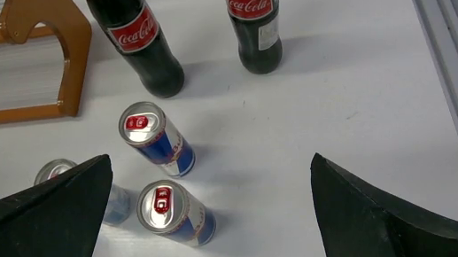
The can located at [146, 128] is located 23.1 cm from the end effector's fingertips.
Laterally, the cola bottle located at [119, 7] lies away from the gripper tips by 10.6 cm to the left.
